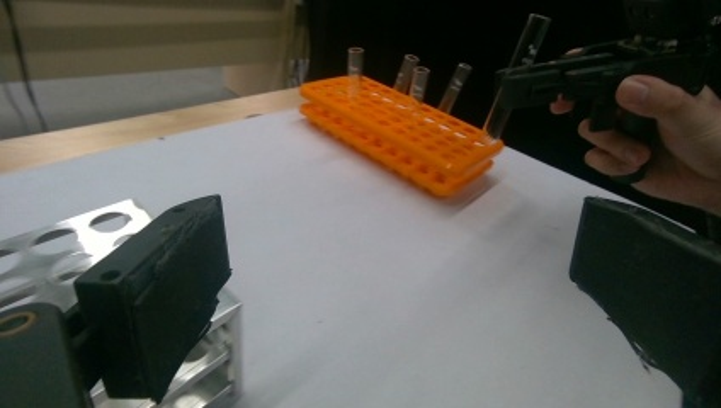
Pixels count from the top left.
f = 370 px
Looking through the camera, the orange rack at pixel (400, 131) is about 0.419 meters away.
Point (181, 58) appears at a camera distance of 1.502 meters.
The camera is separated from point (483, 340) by 0.260 meters.
